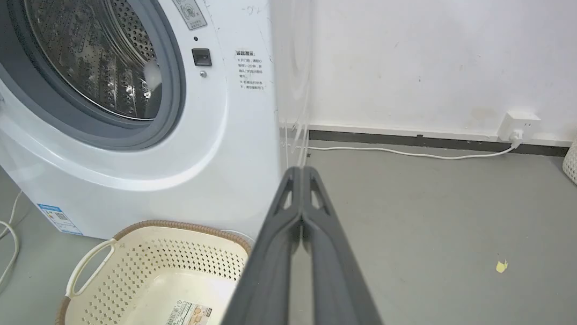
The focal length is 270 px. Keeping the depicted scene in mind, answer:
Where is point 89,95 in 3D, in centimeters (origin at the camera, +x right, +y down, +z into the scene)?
(-40.2, -13.6, 52.9)

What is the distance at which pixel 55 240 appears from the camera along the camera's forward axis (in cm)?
69.8

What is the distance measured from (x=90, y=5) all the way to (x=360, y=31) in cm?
65.3

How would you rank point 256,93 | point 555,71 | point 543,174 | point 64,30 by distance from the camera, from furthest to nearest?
point 543,174 > point 555,71 > point 64,30 > point 256,93

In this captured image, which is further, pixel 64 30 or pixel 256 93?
pixel 64 30

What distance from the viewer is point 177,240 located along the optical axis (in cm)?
55.7

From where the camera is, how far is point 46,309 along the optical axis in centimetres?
56.0

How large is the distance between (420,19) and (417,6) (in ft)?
0.116

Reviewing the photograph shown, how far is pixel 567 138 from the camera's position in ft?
2.722

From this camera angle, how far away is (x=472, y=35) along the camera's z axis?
0.698 meters

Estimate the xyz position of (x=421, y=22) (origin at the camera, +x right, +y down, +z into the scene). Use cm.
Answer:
(36.2, -38.3, 70.0)

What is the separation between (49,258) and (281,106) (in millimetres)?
737

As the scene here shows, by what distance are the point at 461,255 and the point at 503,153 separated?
0.499 metres

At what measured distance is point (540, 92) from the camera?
2.485 ft

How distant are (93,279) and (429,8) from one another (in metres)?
0.979

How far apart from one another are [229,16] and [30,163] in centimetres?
52.7

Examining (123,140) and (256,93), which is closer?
(256,93)

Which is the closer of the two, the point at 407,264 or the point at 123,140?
the point at 123,140

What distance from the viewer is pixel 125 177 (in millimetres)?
510

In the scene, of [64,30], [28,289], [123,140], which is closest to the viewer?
[123,140]

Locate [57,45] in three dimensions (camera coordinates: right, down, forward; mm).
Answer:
(-442, -223, 491)

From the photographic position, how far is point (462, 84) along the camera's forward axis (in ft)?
2.564

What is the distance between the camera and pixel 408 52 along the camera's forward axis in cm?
75.2
